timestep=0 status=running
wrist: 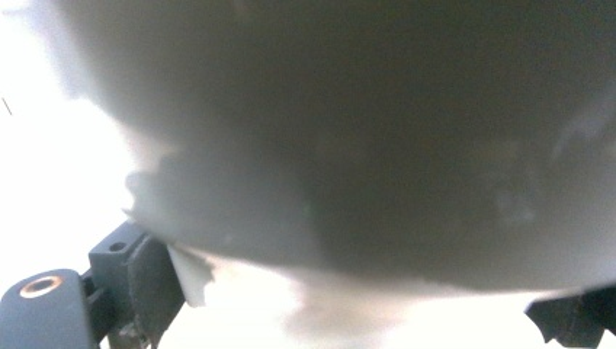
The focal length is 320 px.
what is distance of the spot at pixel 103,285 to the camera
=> 0.07 metres
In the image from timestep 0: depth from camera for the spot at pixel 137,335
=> 0.07 metres
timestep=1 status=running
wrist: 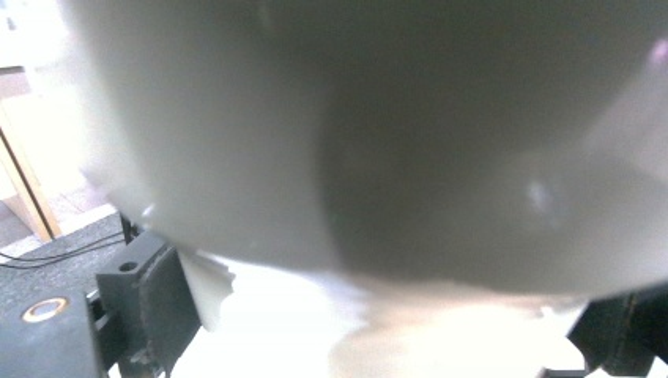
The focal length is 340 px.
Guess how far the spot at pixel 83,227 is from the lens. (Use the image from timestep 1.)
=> 1.39 metres
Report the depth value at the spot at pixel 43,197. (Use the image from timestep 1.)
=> 1.28 metres
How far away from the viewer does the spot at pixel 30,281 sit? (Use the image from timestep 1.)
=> 1.13 metres
